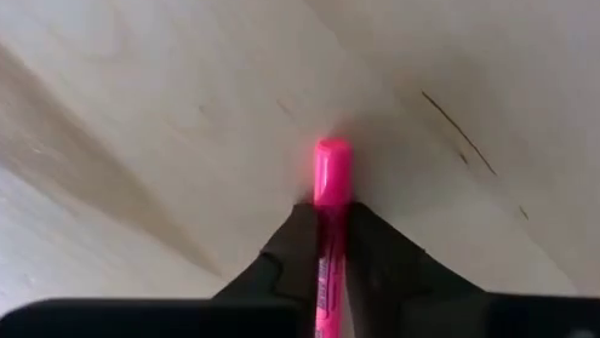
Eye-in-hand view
* **range to pixel <95, 291>:** 0.110 m
* **pixel <106, 4> or pixel <572, 198> farther away:** pixel <572, 198>
* **pixel <116, 175> distance to camera:** 0.095 m
* **sensor-to-pixel <580, 67> distance:** 0.090 m
* **distance pixel <572, 198> to pixel <116, 175>:** 0.118 m
